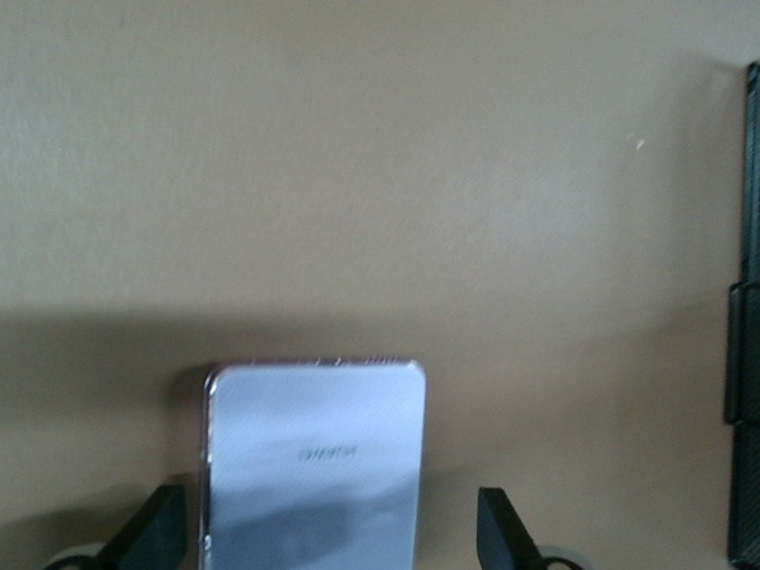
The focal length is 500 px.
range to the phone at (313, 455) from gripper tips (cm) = 2.6
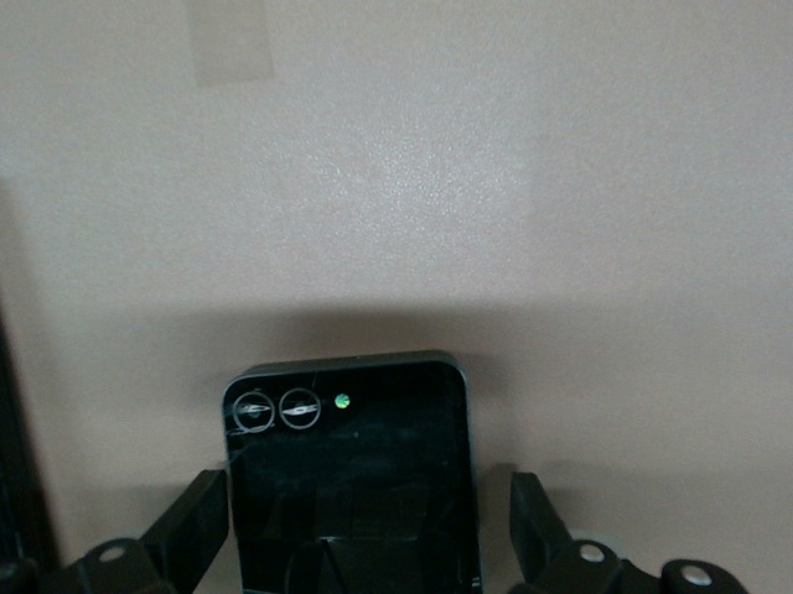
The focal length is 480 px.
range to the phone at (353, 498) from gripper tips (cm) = 2.8
